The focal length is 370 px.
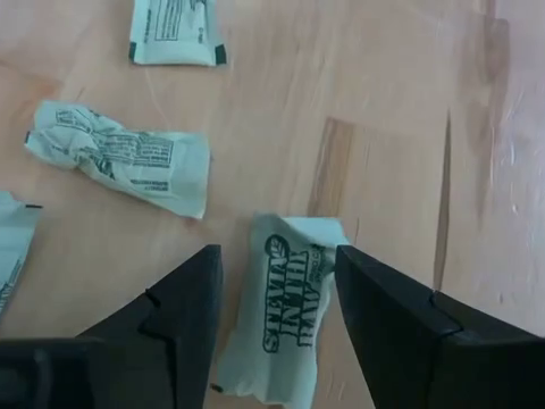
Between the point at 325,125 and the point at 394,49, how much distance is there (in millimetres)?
44

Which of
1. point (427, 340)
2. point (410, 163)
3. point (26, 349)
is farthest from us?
point (410, 163)

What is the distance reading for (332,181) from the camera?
12.2 centimetres

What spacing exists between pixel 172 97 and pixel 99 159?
33 mm

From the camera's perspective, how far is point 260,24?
0.134 meters

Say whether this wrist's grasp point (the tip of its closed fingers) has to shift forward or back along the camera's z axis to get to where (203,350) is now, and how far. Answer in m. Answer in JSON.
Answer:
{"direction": "back", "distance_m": 0.027}

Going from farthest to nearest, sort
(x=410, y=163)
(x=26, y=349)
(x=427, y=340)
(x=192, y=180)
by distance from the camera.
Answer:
(x=410, y=163) > (x=192, y=180) > (x=427, y=340) > (x=26, y=349)

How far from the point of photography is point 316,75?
0.132 m

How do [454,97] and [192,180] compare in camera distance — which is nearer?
[192,180]

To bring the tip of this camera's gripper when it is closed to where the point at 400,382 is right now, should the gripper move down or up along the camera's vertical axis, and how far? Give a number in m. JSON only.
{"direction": "down", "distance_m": 0.018}

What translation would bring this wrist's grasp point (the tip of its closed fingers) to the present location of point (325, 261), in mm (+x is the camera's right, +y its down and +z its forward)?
(12, -1, 1)

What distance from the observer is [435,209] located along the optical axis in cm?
12.6

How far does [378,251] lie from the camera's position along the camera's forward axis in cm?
11.9

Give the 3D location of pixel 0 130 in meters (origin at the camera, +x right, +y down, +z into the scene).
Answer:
(-0.084, -0.023, 0.109)

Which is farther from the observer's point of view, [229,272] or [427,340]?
[229,272]

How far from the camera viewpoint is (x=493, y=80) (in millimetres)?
144

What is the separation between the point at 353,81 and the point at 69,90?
0.317 feet

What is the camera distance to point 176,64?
12.4 centimetres

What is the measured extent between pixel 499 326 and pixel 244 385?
63mm

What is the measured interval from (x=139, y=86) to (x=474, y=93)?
120mm

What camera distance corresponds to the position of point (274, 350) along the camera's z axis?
0.101m

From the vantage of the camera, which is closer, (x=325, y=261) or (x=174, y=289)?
(x=174, y=289)

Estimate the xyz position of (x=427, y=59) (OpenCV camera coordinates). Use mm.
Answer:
(58, -54, 141)

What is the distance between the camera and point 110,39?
123 millimetres

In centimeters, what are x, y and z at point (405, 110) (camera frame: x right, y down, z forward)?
(4.7, -3.3, 13.4)

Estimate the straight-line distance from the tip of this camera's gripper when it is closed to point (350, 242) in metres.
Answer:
0.023
